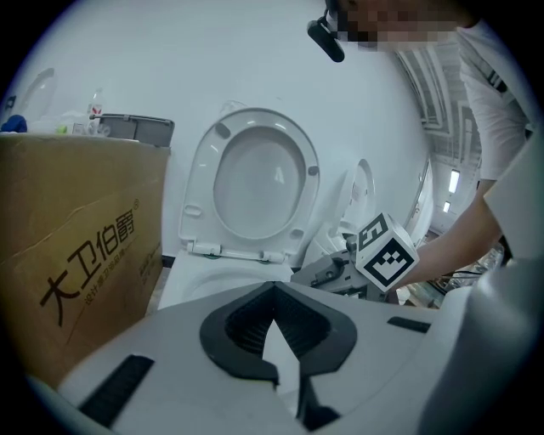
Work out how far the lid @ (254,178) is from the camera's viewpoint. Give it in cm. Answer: 32.8 cm
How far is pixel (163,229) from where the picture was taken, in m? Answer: 0.545 m
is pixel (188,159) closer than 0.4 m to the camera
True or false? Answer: false
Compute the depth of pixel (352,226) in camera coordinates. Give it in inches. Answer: 32.2 in
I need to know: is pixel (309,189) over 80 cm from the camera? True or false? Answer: false
